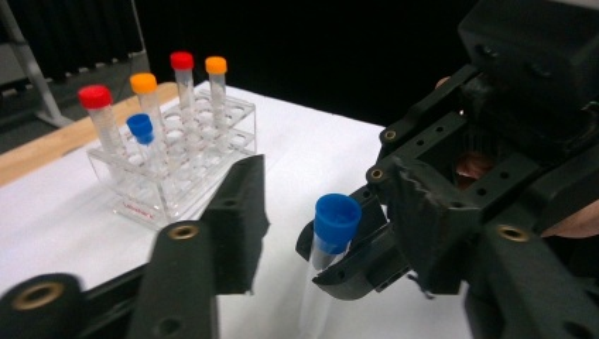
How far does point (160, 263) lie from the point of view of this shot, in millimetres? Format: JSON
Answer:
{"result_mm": 60}
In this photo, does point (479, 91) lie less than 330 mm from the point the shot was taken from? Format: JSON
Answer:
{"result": true}
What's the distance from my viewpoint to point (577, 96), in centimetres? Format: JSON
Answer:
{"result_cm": 10.1}
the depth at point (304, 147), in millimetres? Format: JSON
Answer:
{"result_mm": 419}
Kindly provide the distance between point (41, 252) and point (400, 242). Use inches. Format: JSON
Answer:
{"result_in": 12.3}
